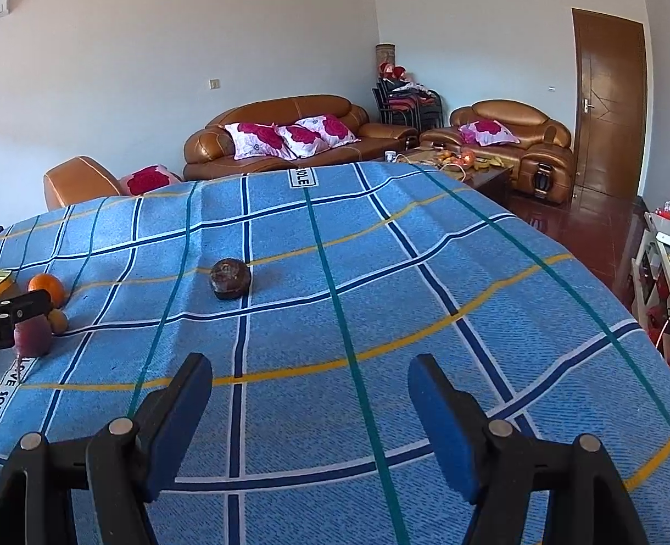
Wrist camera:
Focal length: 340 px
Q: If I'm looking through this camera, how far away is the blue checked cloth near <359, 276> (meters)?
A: I'd say 0.297 meters.
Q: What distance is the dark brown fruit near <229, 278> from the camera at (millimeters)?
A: Depth: 295 millimeters.
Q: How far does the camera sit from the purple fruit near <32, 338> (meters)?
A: Maybe 0.209 meters.
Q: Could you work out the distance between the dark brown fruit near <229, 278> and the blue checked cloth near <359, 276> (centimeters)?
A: Roughly 11.6 centimeters.
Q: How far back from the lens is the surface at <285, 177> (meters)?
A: Roughly 0.433 meters.
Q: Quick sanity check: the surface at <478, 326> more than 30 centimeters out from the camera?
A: No.
